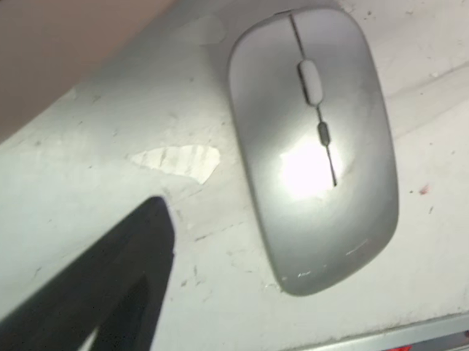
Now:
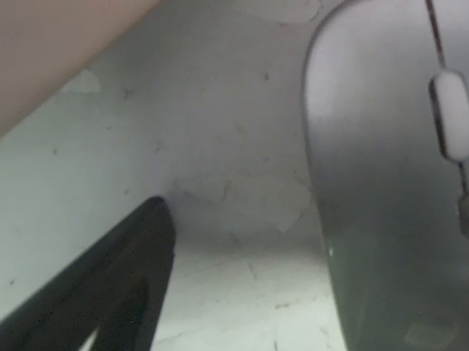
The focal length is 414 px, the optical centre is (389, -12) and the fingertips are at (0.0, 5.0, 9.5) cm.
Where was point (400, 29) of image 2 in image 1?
[279, 40]
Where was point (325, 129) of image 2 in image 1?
[235, 100]
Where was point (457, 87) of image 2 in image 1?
[312, 67]
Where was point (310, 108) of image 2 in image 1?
[232, 89]
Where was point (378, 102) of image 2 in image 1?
[265, 81]
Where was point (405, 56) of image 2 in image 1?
[283, 53]
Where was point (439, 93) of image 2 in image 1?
[303, 71]
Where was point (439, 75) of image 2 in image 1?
[302, 62]
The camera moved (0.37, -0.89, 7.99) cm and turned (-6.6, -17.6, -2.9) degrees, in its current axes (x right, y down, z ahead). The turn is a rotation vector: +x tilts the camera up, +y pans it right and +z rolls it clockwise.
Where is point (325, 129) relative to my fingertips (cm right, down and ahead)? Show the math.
Match in image 1: (235, 100)
Lens distortion: small
With the camera's turn undone = (235, 100) rotated by (6.6, 17.6, 2.9) degrees = (367, 40)
Disparity in y = 40 - 129 = -89 px
Pixels from centre = 40 - (-12) = 52 px
Depth = (focal length × move down - pixels from centre × move ahead) / disparity = (414 × (-0.89) - 52 × 7.99) / (-89) = (-368.46 - 415.48) / (-89) = -783.94 / (-89) = 8.8 cm
Right of the camera ≈ -1.4 cm
Down from the camera ≈ 2.8 cm
Offset = (right, down, depth) - fingertips = (-1.4, 2.8, 8.8) - (0.0, 5.0, 9.5) = (-1.4, -2.2, -0.7) cm
Is that point where the fingertips would close? no
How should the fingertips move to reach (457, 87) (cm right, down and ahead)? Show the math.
Match in image 1: (312, 67)
Lens distortion: small
With the camera's turn undone = (312, 67) rotated by (6.6, 17.6, 2.9) degrees = (438, 17)
Disparity in y = 17 - 87 = -70 px
Pixels from centre = 17 - (-12) = 29 px
Depth = (focal length × move down - pixels from centre × move ahead) / disparity = (414 × (-0.89) - 29 × 7.99) / (-70) = (-368.46 - 231.71) / (-70) = -600.17 / (-70) = 8.6 cm
Right of the camera ≈ 1.4 cm
Down from the camera ≈ 1.9 cm
Offset = (right, down, depth) - fingertips = (1.4, 1.9, 8.6) - (0.0, 5.0, 9.5) = (1.4, -3.1, -0.9) cm
Is that point where the fingertips would close? no
